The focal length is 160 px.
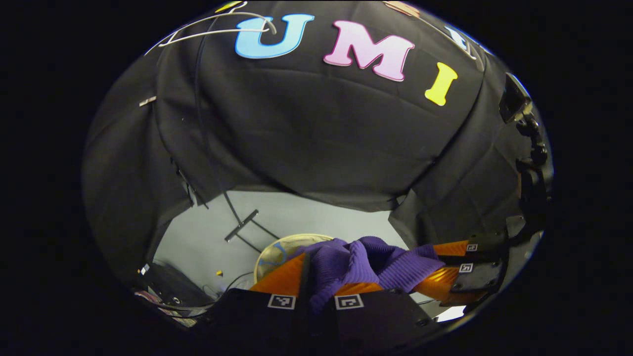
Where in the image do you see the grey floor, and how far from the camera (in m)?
[306,217], 1.011 m

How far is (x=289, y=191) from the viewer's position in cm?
108.4

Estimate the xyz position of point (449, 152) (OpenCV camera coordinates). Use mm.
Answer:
(699, -170, 601)

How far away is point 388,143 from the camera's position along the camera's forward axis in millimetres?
688

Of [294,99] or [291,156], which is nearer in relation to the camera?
[294,99]

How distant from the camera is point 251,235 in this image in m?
0.91

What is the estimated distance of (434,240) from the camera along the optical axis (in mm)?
714

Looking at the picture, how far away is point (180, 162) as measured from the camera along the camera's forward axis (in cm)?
72.4

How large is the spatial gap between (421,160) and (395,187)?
0.25 metres

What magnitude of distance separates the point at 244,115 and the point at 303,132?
29.7 centimetres

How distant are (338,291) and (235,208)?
1119 millimetres

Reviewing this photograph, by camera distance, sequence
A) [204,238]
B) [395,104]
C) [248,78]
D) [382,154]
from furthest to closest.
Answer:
[204,238]
[382,154]
[395,104]
[248,78]

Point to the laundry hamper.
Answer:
(277, 249)

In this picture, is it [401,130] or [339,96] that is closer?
[339,96]

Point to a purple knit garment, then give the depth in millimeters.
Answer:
(363, 264), 110 millimeters

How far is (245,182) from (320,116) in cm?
71.8

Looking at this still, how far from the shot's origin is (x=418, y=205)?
81.1 centimetres

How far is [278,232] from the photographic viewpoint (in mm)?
933

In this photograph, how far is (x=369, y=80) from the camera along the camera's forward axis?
48.6 centimetres

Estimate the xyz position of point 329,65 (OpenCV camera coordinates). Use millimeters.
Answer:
(50, -496, 448)
